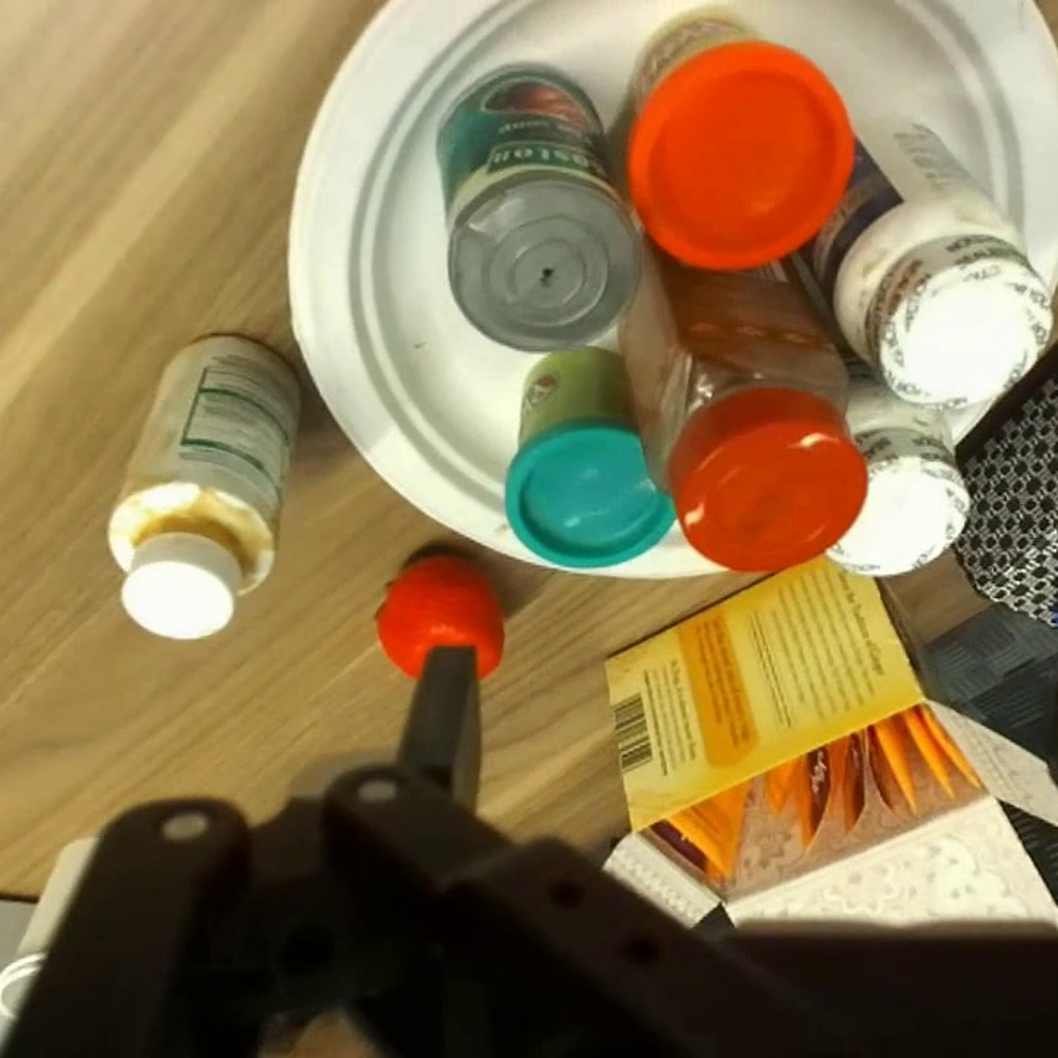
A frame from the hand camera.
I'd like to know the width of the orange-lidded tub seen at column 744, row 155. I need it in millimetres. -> Best guess: 50 millimetres.
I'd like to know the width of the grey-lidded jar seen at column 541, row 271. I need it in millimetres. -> Best guess: 39 millimetres.
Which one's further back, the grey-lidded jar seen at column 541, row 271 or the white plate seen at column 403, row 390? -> The more distant is the white plate.
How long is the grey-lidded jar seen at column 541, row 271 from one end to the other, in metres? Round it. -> 0.07 metres or so.
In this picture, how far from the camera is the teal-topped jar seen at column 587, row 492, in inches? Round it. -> Its depth is about 12 inches.
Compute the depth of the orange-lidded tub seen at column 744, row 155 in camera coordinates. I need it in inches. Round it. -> The orange-lidded tub seen at column 744, row 155 sits about 10 inches away.
